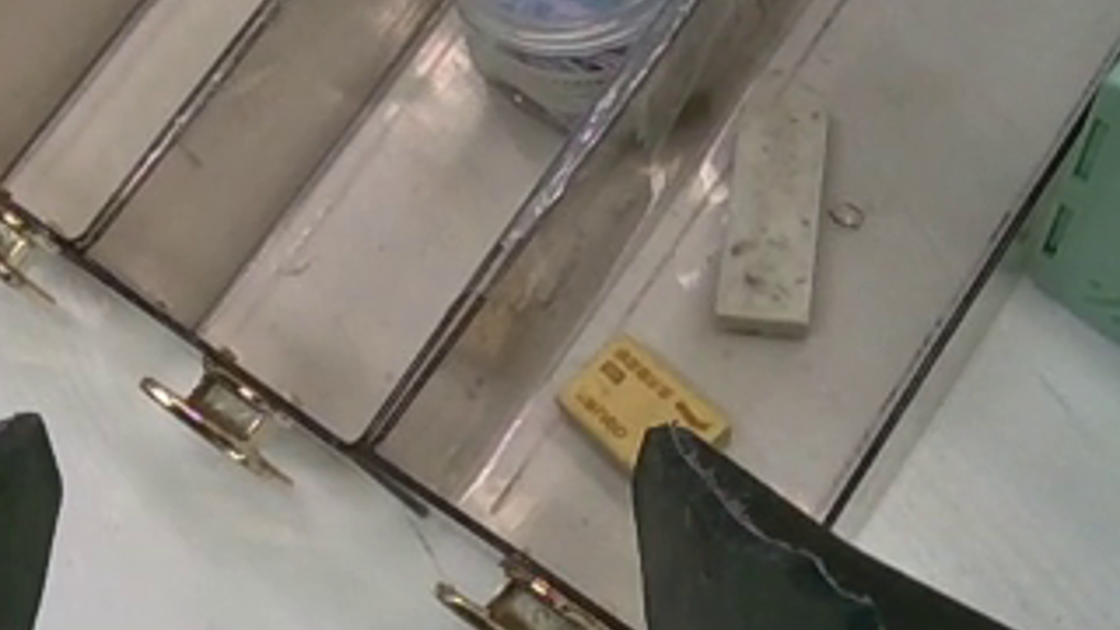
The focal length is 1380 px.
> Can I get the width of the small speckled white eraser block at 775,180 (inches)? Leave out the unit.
0.7
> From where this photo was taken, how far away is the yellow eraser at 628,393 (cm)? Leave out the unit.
29.9
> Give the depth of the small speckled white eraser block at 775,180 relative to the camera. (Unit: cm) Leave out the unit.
30.8
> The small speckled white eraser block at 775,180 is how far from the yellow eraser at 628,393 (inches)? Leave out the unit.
2.3
